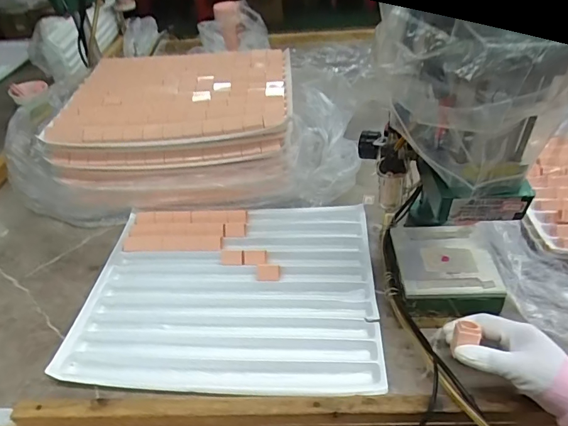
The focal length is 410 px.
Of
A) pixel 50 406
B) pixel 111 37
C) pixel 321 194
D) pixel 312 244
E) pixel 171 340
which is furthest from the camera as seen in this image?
pixel 111 37

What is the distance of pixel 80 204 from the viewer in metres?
0.693

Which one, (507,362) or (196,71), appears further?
(196,71)

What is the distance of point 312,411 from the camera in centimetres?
43.3

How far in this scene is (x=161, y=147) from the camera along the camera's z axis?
63.2 cm

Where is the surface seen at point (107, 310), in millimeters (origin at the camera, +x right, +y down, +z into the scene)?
(-240, 132, 563)

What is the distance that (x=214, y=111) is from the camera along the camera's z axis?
642mm

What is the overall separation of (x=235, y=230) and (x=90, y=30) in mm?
551

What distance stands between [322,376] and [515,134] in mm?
327

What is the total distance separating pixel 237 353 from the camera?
50.4cm

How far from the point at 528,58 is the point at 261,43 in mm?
1044

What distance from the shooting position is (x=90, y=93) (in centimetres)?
70.0

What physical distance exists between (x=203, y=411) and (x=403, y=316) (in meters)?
0.260

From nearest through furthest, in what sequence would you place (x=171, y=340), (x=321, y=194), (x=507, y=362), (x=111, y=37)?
1. (x=507, y=362)
2. (x=171, y=340)
3. (x=321, y=194)
4. (x=111, y=37)

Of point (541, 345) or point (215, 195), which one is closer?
point (541, 345)

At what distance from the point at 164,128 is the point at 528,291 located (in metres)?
0.555

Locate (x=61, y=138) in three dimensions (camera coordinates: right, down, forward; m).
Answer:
(-0.333, -0.112, 0.620)

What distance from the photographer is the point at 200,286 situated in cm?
58.8

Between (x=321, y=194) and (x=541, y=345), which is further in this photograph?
(x=321, y=194)

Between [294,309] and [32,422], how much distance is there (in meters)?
0.319

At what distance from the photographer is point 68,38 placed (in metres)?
0.959

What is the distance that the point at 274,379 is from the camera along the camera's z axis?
1.564 ft

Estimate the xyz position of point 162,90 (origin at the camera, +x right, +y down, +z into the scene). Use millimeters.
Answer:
(-211, -213, 717)
